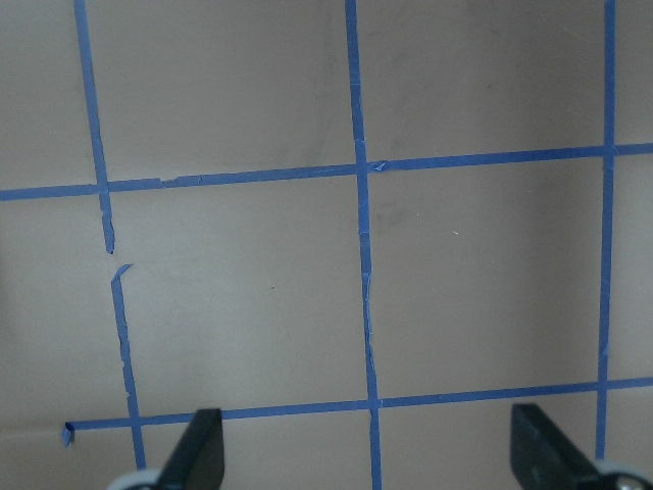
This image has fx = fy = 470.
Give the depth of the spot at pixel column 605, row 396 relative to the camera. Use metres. That's 0.494 m.
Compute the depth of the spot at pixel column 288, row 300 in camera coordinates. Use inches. Maybe 18.4 in.
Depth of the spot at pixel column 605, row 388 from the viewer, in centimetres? Maybe 49.3 cm.
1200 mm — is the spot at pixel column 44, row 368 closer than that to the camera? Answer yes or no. yes
